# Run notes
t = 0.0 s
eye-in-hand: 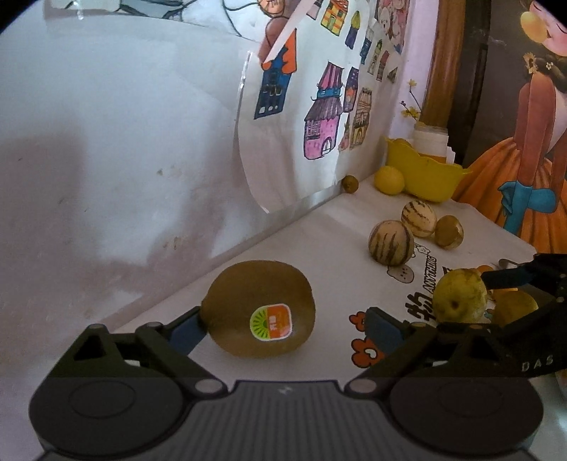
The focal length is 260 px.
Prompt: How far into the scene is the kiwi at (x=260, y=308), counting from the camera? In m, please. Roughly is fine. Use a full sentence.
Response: The kiwi at (x=260, y=308) is at a depth of 0.12 m.

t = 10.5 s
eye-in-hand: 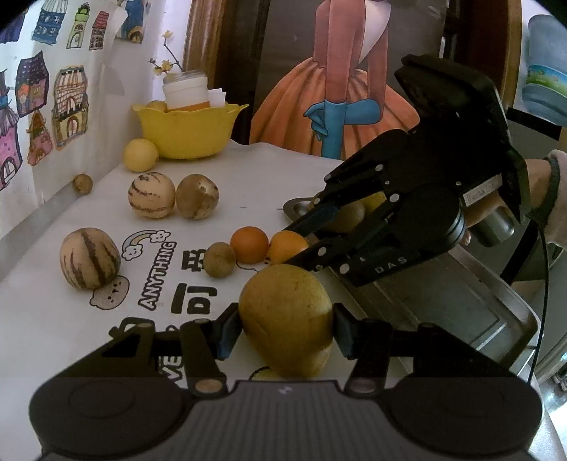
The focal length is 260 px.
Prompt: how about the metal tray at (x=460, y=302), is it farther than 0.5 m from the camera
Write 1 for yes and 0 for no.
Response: 0

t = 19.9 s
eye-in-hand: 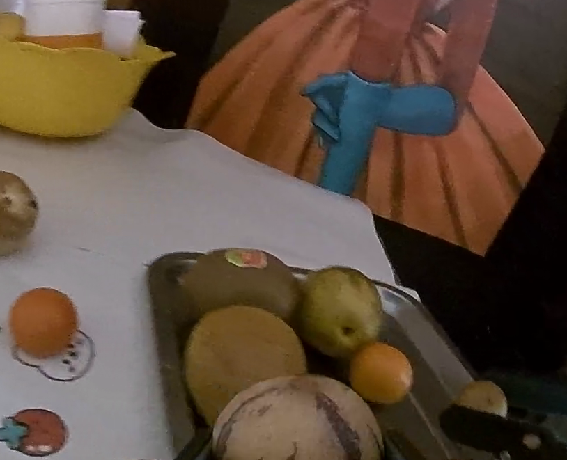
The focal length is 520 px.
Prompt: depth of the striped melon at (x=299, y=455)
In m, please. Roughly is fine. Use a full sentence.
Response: The camera is separated from the striped melon at (x=299, y=455) by 0.12 m.

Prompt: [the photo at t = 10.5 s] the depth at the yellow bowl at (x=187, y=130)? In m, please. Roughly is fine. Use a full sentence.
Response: From where the picture was taken, the yellow bowl at (x=187, y=130) is about 0.38 m away.

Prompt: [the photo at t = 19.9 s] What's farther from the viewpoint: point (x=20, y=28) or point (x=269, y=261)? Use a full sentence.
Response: As for point (x=20, y=28) and point (x=269, y=261), the farther away is point (x=20, y=28).

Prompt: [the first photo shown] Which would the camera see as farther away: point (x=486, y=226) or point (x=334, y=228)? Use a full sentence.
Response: Comparing point (x=334, y=228) and point (x=486, y=226), the more distant object is point (x=486, y=226).

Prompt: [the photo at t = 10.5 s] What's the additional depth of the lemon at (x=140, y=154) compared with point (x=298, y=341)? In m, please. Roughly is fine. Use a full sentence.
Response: Along the optical axis, the lemon at (x=140, y=154) is offset behind point (x=298, y=341) by 0.22 m.

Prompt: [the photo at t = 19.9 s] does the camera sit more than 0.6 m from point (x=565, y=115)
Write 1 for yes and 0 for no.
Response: 1

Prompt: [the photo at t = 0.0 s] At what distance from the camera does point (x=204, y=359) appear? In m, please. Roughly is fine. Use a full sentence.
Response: From the look of it, point (x=204, y=359) is 0.14 m from the camera.

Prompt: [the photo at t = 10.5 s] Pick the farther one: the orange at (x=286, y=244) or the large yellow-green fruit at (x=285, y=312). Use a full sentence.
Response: Checking the orange at (x=286, y=244) against the large yellow-green fruit at (x=285, y=312), the farther from the camera turns out to be the orange.

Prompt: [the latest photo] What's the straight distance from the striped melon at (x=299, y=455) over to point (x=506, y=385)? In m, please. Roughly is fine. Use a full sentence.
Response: Measured in 3D, the distance from the striped melon at (x=299, y=455) to point (x=506, y=385) is 0.15 m.

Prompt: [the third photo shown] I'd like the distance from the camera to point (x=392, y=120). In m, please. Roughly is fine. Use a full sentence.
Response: Seen from the camera, point (x=392, y=120) lies at a depth of 0.84 m.

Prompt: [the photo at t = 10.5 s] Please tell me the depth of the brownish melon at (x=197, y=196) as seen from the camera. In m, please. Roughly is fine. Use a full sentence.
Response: Looking through the camera, the brownish melon at (x=197, y=196) is about 0.26 m away.

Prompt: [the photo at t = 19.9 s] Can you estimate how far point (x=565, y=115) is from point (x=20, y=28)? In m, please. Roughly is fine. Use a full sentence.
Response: The straight-line distance between point (x=20, y=28) and point (x=565, y=115) is 0.86 m.

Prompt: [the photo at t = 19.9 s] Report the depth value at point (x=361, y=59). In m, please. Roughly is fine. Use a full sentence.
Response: In camera coordinates, point (x=361, y=59) has a depth of 0.80 m.

